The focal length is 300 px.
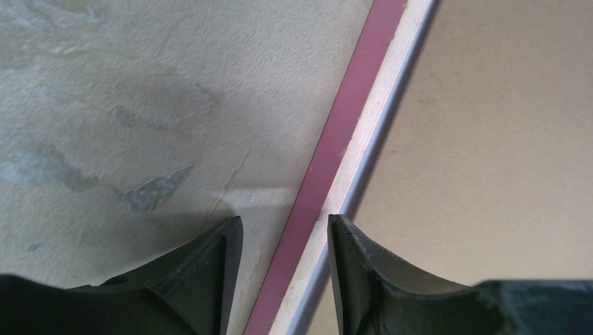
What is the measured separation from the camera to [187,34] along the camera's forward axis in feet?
0.346

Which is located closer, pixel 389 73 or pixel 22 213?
pixel 22 213

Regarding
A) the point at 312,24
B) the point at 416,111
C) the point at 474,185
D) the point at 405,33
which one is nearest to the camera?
the point at 312,24

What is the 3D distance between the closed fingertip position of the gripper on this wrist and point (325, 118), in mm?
57

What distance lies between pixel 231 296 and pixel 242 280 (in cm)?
4.9

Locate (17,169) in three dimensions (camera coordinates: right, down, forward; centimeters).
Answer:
(-9.0, 0.0, 9.4)

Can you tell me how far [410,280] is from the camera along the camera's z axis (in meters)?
0.072

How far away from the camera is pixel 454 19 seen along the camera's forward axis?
189 millimetres

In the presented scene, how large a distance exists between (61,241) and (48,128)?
43mm

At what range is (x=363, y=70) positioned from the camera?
0.160 metres

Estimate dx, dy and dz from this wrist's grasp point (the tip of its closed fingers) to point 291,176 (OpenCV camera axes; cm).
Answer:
(0.3, -2.1, 1.3)

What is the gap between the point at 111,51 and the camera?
9.5 centimetres

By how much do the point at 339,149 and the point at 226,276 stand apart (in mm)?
94

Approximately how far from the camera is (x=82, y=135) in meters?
0.100

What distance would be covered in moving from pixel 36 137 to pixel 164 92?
0.134 feet

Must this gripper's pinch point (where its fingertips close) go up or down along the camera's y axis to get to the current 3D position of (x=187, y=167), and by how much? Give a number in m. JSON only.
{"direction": "up", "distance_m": 0.026}

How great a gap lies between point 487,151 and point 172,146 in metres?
0.261

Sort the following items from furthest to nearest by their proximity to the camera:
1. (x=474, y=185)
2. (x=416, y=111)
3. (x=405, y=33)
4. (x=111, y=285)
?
(x=474, y=185) > (x=416, y=111) > (x=405, y=33) > (x=111, y=285)

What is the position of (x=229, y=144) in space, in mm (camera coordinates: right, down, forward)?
(-32, -12, 132)

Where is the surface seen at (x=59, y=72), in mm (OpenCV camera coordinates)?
(-73, -30, 90)

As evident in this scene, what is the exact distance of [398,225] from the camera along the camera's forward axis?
0.765 ft

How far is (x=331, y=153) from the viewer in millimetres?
171

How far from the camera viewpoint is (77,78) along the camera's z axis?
0.093 metres

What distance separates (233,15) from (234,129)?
0.045 meters

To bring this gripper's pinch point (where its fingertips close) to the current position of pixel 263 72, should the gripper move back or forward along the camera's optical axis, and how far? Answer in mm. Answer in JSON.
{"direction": "back", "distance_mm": 21}

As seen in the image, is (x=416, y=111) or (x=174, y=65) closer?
(x=174, y=65)

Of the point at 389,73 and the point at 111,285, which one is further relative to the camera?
the point at 389,73
